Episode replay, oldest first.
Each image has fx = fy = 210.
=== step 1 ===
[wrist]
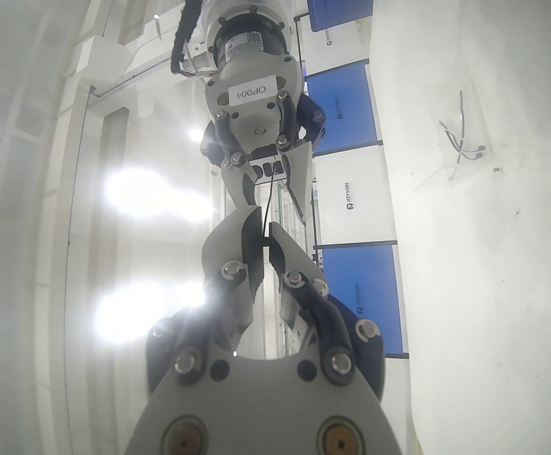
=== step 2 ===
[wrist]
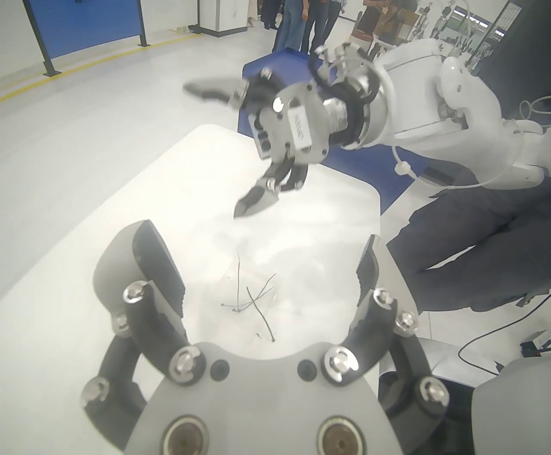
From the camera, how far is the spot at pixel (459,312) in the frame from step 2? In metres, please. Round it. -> 1.2 m
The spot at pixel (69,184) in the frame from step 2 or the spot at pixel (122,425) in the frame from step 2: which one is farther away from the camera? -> the spot at pixel (69,184) in the frame from step 2
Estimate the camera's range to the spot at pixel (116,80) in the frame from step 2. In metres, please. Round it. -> 2.1 m
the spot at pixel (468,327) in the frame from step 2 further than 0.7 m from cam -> yes
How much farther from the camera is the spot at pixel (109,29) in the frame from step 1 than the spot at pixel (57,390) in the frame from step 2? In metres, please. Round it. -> 4.0 m
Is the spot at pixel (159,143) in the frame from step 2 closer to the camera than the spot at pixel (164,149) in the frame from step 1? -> yes
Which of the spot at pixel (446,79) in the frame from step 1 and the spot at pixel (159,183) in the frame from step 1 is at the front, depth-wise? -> the spot at pixel (446,79) in the frame from step 1
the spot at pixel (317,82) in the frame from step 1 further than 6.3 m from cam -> no
